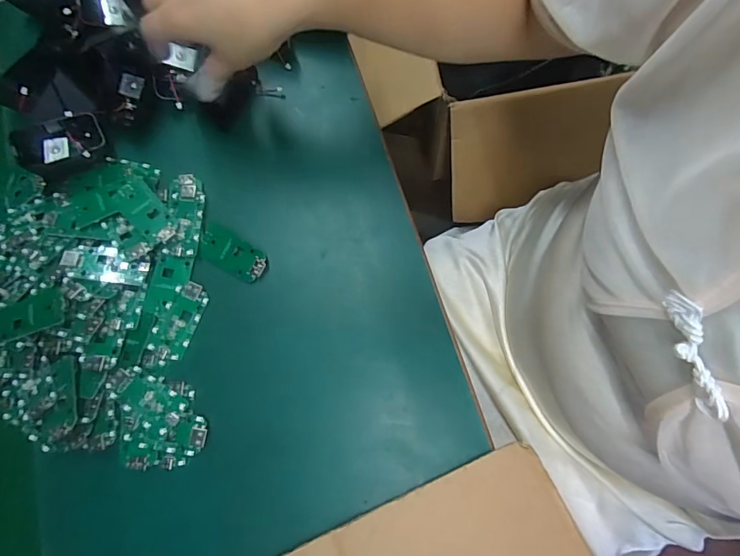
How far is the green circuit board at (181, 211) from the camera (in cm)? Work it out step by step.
Opposite edges: (183, 174), (183, 257)
Physical size ≈ 7.2 cm
Apparent size = 257 - 174 = 83 px
Focal length ≈ 420 px
Depth = focal length × physical size / apparent size = 420 × 7.2 / 83 = 36.4 cm
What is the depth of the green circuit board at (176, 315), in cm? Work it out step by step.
Opposite edges: (172, 288), (172, 359)
Physical size ≈ 5.8 cm
Apparent size = 359 - 288 = 71 px
Depth = focal length × physical size / apparent size = 420 × 5.8 / 71 = 34.3 cm
